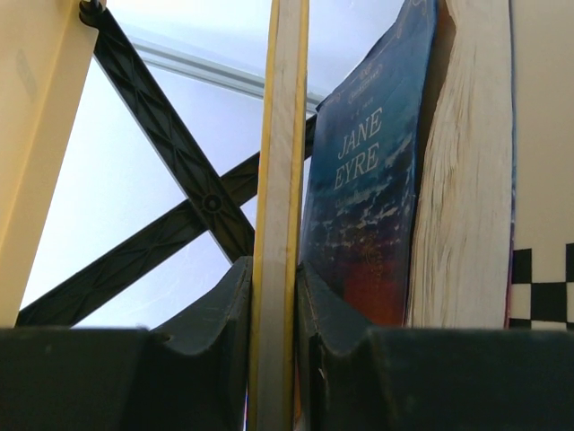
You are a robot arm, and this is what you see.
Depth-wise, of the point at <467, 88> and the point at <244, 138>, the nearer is the point at <467, 88>.
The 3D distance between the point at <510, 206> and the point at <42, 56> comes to 23.2 cm.
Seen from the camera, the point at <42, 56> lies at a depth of 20.0 cm.
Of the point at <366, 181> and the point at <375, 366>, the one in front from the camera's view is the point at <375, 366>.
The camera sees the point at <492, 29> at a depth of 15.4 cm.
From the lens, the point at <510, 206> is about 14.2 cm away.
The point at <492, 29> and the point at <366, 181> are 8.0 cm apart.
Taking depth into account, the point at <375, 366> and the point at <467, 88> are 14.0 cm apart.
